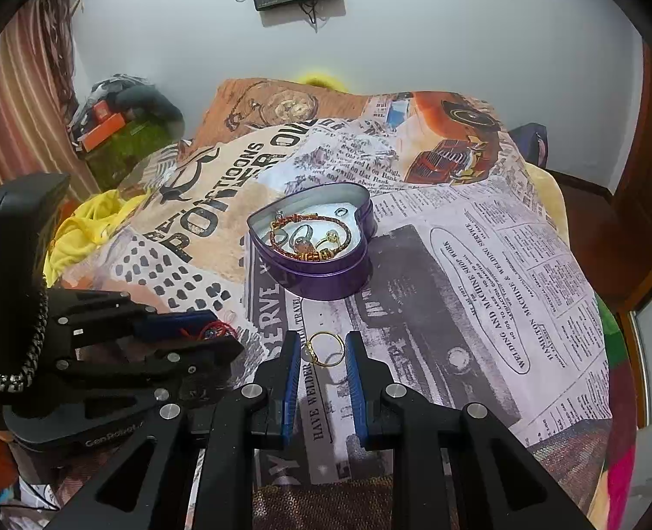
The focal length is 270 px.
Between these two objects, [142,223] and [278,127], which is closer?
[142,223]

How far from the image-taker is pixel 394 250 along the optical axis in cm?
20.0

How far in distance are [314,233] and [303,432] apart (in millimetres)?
136

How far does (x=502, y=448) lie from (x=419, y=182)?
0.275 meters

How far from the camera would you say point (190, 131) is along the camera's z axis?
4.693 ft

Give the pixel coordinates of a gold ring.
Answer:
[325, 350]

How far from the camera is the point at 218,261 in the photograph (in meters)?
0.220

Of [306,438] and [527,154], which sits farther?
[527,154]

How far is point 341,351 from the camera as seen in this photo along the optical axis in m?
0.147

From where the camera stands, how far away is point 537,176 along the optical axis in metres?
0.330

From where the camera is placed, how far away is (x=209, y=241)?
236 mm

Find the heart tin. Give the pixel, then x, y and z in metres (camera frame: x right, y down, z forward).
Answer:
(323, 274), at (-0.002, 0.006, 0.165)

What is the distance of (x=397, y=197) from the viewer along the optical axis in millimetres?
247

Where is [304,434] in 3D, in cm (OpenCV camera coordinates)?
(-1.0, 8.6, 11.6)

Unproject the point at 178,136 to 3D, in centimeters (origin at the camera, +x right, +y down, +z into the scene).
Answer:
(-98.3, -88.0, 145.2)

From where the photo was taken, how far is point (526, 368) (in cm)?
11.6

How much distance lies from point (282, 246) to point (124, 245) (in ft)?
0.533

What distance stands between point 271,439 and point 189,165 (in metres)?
0.365

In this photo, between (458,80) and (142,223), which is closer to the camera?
(142,223)
